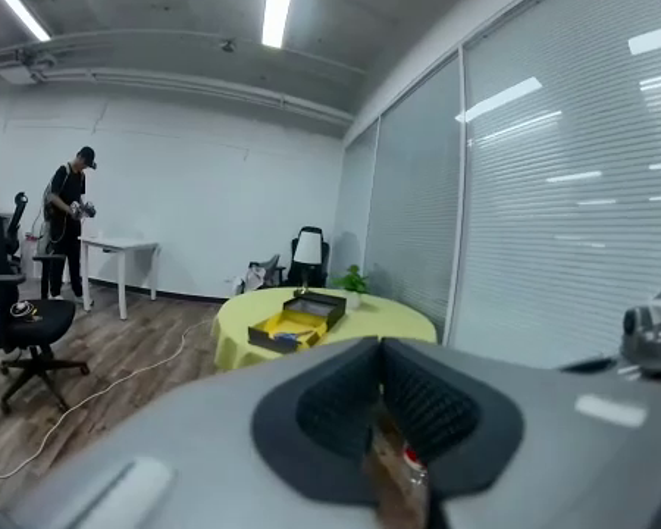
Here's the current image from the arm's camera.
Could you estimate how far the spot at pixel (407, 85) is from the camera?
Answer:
About 134.4 centimeters
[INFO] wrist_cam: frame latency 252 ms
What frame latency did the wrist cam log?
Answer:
252 ms
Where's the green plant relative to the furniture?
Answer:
The green plant is on the round table with the yellow-green cloth.
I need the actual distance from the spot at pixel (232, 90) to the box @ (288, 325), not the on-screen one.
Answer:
About 287.4 centimeters
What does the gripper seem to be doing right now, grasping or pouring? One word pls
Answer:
Grasping
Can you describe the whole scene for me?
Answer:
It's an office-like room with a wood-look floor, white walls and glass panels with blinds on the right. A round table with a yellow-green cloth holds an open black and yellow box, a lamp and a plant, and a person in black stands by a white desk on the left. Dark gripper jaws fill the bottom of the view.
